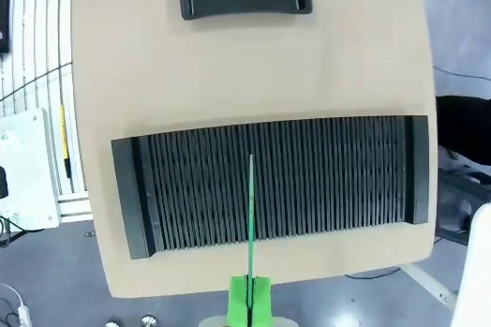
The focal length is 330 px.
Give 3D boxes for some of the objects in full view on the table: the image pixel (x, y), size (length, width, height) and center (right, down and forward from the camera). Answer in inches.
black slotted rack: [183, 189]; [18.8, 6.9, 1.8]; [2.3, 1.0, 19.5] in

